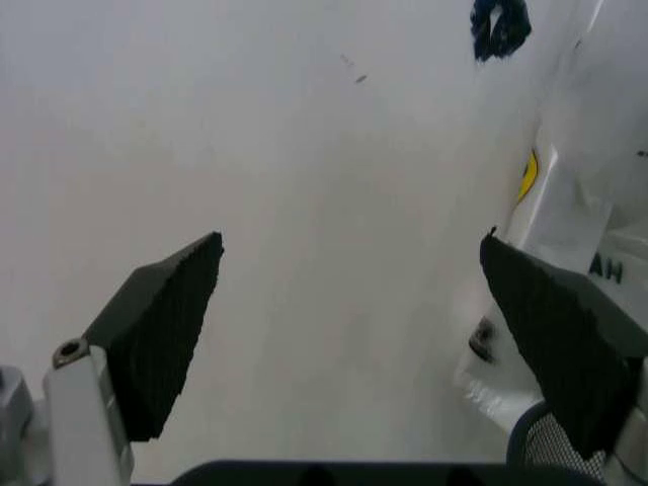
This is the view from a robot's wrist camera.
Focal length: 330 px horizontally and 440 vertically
what depth is the spot at pixel (542, 96) at
Measure in mm. Answer in JSON. -> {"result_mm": 349}
How far is the spot at pixel (499, 205) from the spot at pixel (398, 434) in mm? Answer in JSON. -> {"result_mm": 244}
If I drew a straight line from the spot at pixel (365, 367) to the spot at pixel (319, 116), how long would it be in mm? Answer in JSON. -> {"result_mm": 226}
Are the camera and the spot at pixel (480, 64) separated by more than 200 mm? Answer in JSON. -> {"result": true}
How far away from the viewer does the spot at pixel (365, 367) sit in mm? Answer in JSON. -> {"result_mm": 400}
Estimate how far from the lens the spot at pixel (151, 245) is. Measure in mm. Answer in JSON. -> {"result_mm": 360}
What's the distance to the spot at pixel (499, 205) from the camera position in mm? Answer in JSON. -> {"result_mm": 369}
